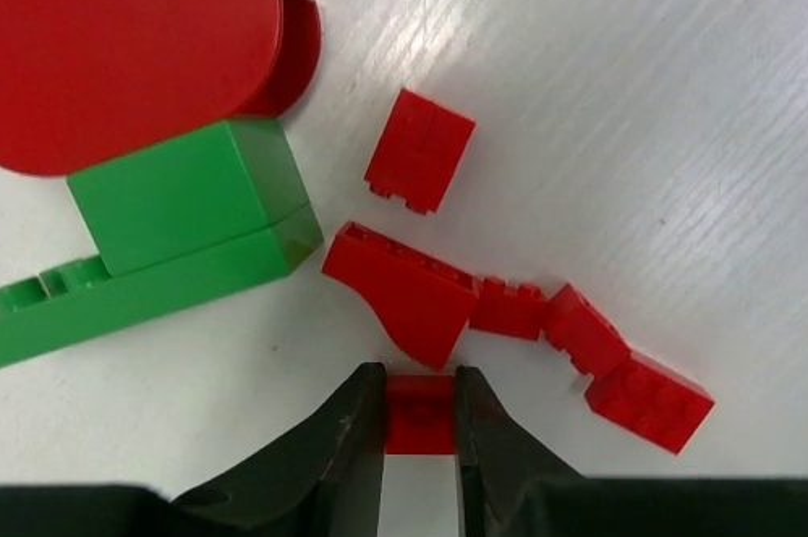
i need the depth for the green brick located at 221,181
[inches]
4.2 inches
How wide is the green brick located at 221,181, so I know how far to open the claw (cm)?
1.9 centimeters
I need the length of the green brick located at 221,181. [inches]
1.6 inches
